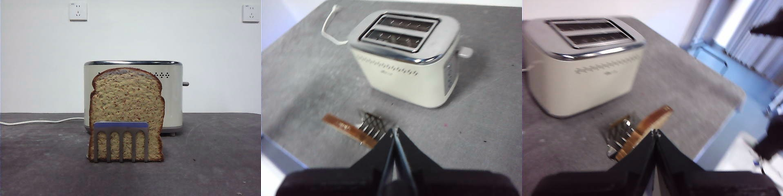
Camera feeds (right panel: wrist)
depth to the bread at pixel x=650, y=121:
13 inches
